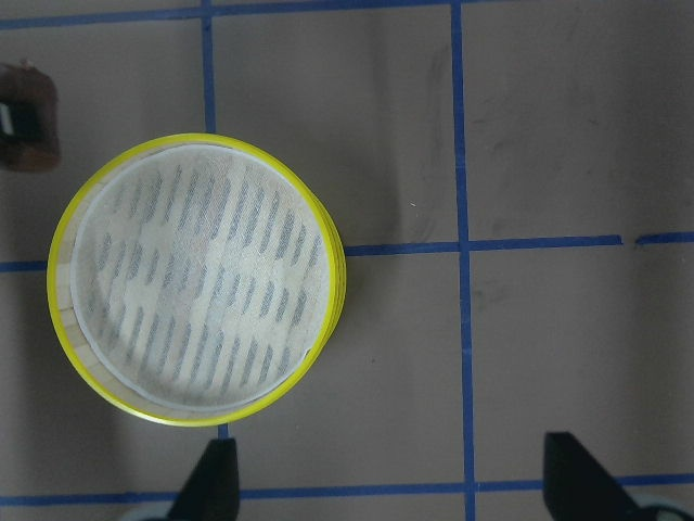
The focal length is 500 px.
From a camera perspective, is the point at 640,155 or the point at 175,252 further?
the point at 640,155

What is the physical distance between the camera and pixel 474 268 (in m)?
0.488

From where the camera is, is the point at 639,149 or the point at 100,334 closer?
the point at 100,334

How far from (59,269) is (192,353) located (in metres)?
0.118

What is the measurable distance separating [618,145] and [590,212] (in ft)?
0.225

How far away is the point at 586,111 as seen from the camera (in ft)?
1.574

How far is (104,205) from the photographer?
389 mm

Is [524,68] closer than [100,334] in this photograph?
No

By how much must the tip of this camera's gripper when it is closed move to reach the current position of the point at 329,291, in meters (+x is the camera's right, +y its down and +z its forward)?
(-0.029, -0.035, 0.205)

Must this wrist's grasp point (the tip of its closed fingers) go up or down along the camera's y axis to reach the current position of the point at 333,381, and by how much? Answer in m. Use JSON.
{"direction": "down", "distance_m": 0.063}

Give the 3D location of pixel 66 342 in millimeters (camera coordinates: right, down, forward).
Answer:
(-214, 64, 373)

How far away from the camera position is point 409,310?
491mm

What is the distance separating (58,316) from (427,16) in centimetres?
41.4

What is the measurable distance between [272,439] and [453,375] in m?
0.190

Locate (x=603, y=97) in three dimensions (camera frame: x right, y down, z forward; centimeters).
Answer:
(23.9, -15.3, 47.9)

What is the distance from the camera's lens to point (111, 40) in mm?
487

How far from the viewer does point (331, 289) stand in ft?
1.207

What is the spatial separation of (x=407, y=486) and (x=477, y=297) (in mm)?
200

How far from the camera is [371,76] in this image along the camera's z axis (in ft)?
1.583

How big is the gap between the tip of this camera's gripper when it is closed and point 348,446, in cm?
36.1

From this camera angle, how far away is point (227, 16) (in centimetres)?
48.3

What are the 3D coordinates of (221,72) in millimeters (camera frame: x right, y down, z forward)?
(-128, -179, 486)

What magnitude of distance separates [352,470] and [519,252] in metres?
0.271

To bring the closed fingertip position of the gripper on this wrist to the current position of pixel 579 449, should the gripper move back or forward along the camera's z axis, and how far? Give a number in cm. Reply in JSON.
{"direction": "back", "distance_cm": 2.8}

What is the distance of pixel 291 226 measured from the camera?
40.3cm
